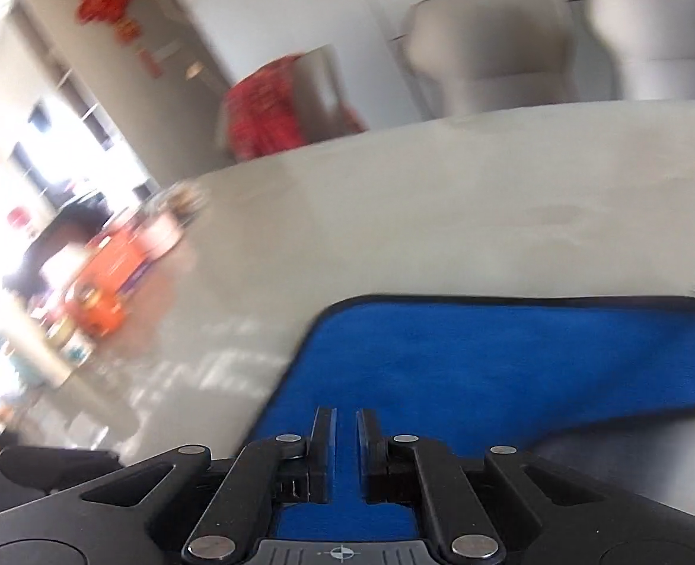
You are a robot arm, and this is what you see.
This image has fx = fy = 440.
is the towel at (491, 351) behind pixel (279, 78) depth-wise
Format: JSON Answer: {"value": false}
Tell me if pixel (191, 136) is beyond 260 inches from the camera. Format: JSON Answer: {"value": false}
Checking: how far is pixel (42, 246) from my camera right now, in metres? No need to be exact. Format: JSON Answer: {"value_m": 1.24}
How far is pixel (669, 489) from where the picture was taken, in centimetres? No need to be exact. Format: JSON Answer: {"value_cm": 16}
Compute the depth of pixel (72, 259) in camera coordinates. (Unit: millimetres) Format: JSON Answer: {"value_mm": 683}
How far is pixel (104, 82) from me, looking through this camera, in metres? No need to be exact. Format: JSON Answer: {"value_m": 2.48}
